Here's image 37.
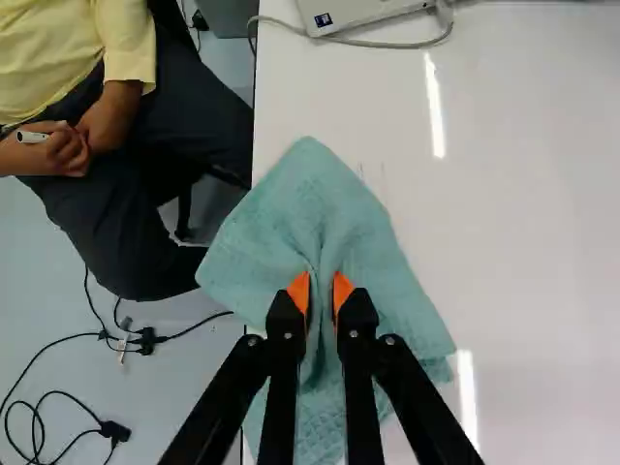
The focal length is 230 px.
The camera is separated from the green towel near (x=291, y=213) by 0.211 meters.
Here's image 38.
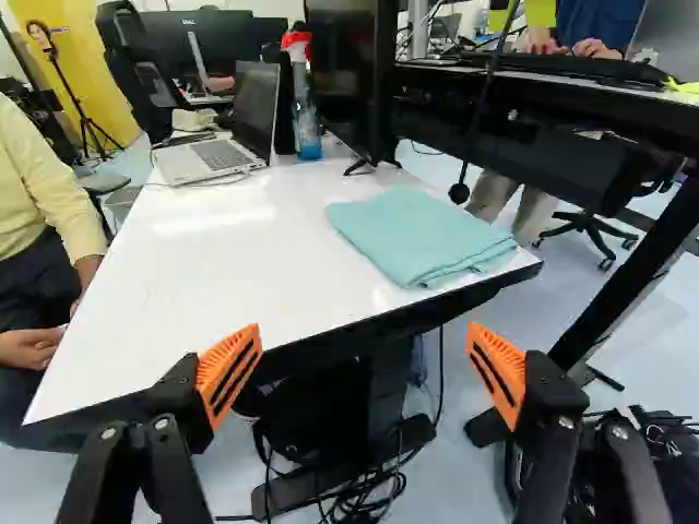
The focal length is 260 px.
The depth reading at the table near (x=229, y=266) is 0.356 meters.
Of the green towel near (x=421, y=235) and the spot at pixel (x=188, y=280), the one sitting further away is the green towel near (x=421, y=235).
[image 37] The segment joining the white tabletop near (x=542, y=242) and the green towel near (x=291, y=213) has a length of 0.237 meters.
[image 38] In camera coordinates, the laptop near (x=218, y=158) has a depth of 0.688 meters.
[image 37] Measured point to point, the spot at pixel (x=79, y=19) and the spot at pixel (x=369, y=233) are 0.651 meters apart.
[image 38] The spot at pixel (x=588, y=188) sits 0.426 meters from the camera.
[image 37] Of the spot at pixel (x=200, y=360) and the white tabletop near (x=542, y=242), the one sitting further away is the spot at pixel (x=200, y=360).
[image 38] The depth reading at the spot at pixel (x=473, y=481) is 0.781 meters.
